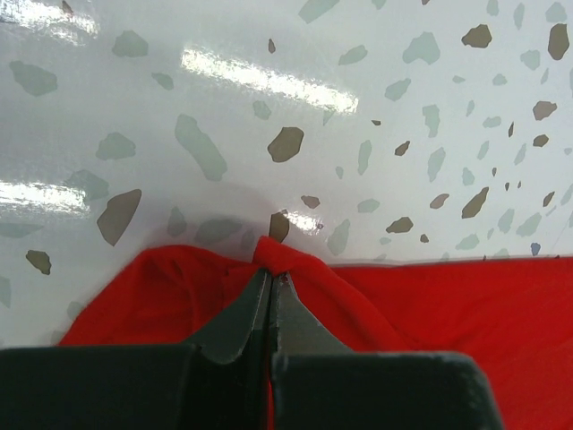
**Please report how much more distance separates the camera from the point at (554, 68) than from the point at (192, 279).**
The point at (554, 68) is 47 mm farther back.

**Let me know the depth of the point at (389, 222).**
205 mm or so.

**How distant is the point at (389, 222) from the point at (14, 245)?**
I get 181 mm.

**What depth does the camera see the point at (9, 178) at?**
Looks like 128 mm.

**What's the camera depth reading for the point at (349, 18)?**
Somewhere near 151 mm.

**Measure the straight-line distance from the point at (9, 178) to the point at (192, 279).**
That's roughly 79 mm.

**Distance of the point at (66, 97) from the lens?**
The depth is 125 mm.

